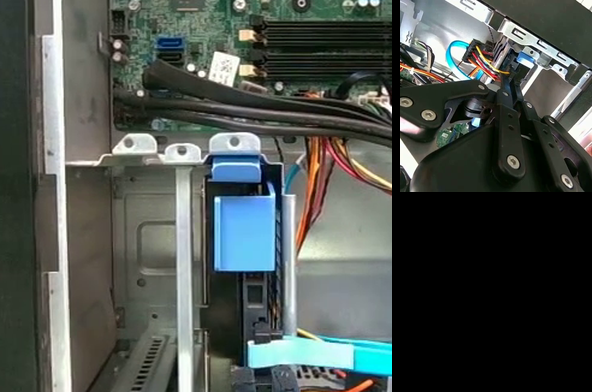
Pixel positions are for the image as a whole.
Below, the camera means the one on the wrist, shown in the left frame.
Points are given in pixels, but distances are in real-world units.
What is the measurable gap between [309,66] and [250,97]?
8.4 centimetres

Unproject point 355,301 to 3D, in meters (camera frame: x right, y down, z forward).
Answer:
(0.110, 0.072, 0.320)

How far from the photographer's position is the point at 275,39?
0.29 m

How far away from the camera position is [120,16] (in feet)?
0.98

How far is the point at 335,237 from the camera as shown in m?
0.32

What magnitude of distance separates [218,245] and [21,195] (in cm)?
6.5

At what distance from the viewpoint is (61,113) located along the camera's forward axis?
0.514 ft

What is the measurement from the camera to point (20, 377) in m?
0.16

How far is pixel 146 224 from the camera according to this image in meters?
0.32

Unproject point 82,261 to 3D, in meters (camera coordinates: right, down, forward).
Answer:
(-0.060, 0.035, 0.257)

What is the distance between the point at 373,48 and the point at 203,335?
21.2 centimetres

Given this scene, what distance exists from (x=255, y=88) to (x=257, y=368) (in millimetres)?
141

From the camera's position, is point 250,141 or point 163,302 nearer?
point 250,141

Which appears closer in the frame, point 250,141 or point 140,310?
point 250,141

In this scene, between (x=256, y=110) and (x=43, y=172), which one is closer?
(x=43, y=172)

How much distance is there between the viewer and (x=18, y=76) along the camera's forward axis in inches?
5.90

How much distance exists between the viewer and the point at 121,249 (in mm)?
323

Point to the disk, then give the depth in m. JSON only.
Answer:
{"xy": [244, 238], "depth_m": 0.164}
